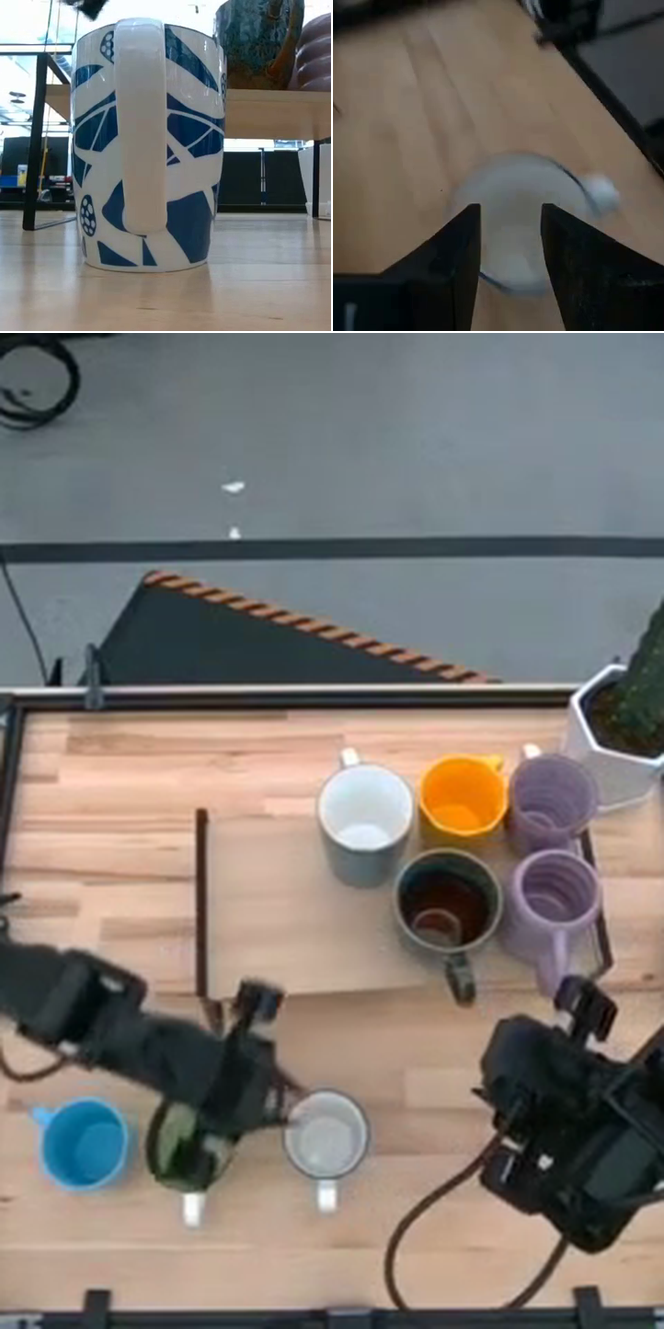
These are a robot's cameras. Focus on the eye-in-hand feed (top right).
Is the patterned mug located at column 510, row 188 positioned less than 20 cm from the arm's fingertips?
Yep
